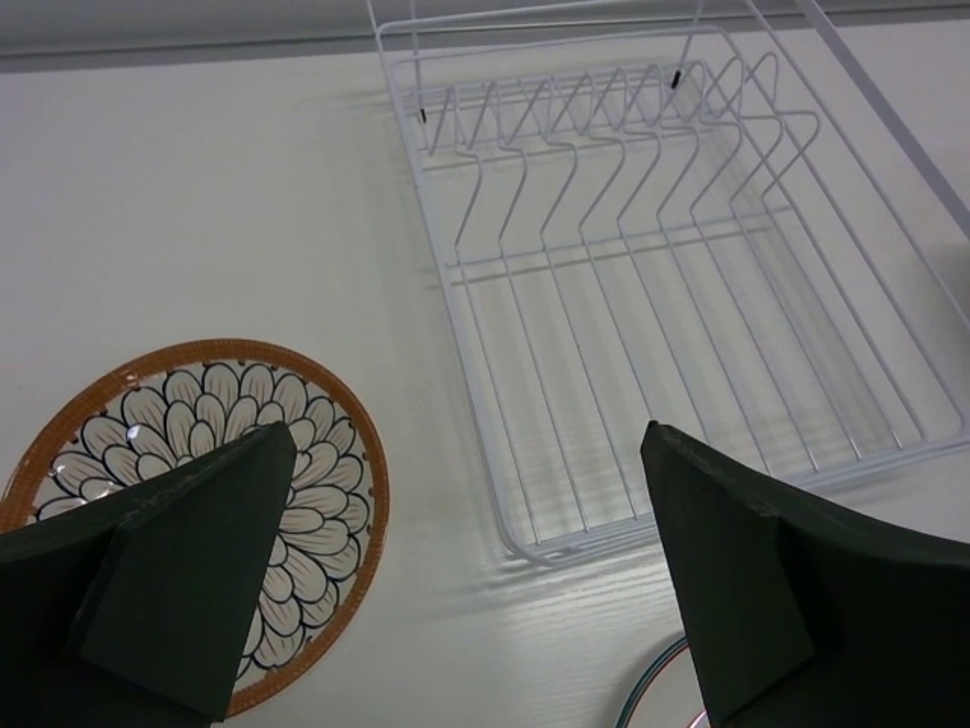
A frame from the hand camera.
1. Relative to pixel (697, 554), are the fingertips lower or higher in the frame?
higher
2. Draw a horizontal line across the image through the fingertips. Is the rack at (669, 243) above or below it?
above
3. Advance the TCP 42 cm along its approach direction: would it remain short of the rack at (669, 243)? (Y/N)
N
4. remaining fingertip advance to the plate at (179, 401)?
13.6 cm
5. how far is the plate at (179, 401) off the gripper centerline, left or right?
left: 18.3 cm
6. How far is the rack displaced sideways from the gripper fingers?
right: 14.7 cm
